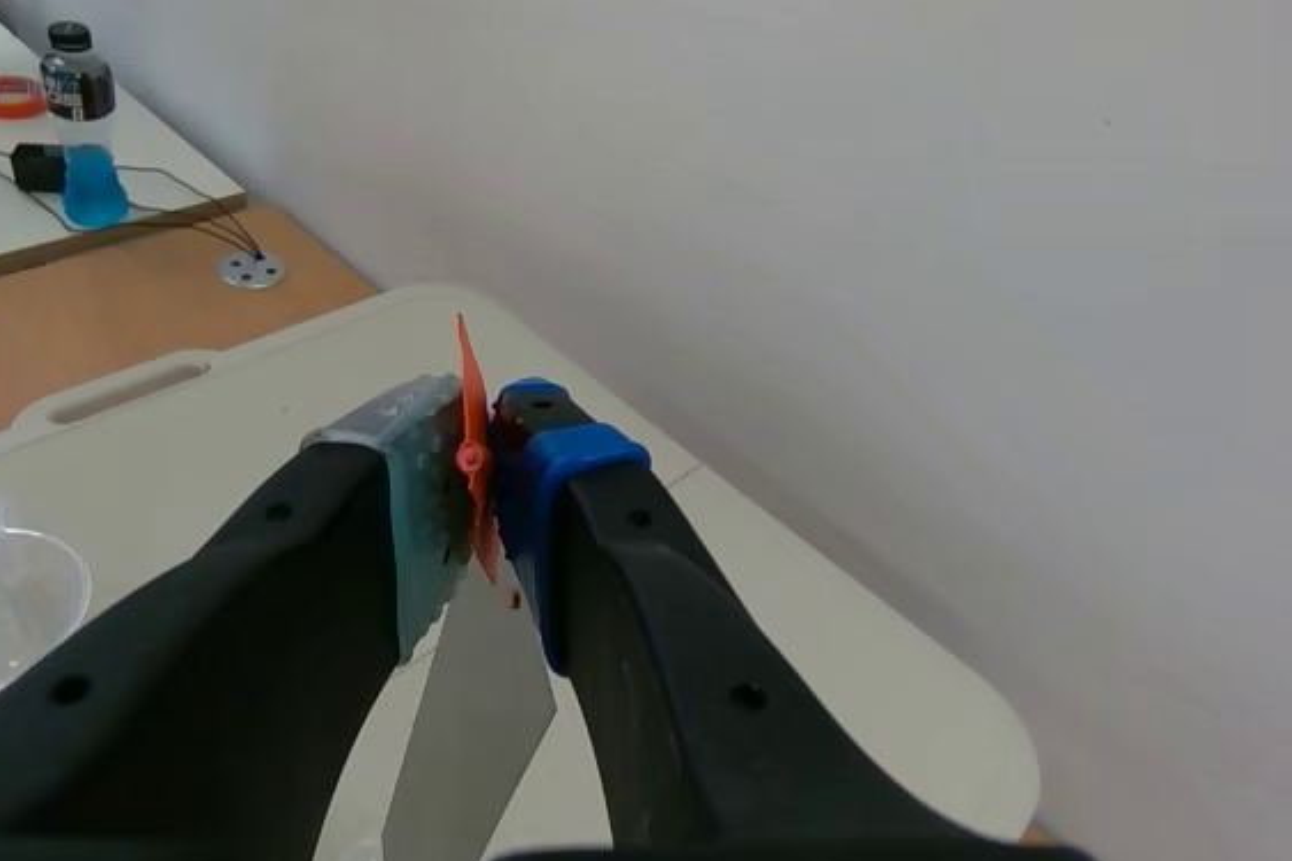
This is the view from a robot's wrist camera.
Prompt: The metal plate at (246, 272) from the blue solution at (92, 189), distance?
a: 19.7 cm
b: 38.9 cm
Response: a

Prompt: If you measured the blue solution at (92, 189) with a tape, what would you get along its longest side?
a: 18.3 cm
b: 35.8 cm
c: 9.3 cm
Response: c

